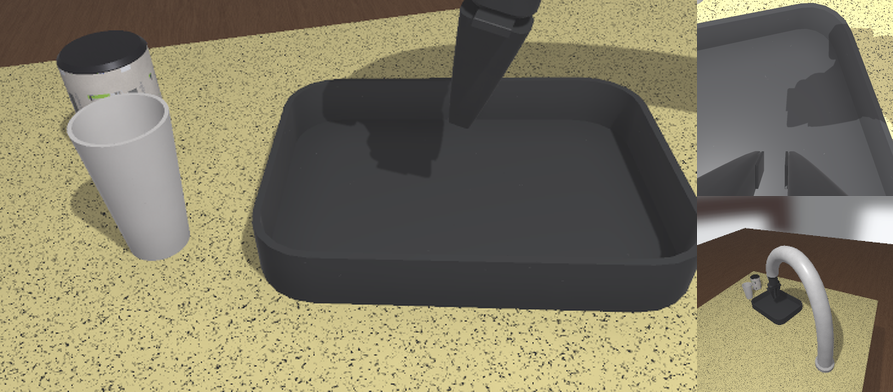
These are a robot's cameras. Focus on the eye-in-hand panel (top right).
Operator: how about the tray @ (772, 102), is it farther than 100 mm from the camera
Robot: Yes
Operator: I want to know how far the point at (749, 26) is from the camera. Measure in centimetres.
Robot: Close to 20.2 cm.
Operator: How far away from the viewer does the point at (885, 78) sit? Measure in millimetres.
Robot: Somewhere near 243 mm.
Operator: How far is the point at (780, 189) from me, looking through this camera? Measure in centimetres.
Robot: 19.8 cm.
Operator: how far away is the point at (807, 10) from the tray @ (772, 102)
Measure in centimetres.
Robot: Approximately 11.7 cm.
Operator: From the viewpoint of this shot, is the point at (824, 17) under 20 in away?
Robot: Yes
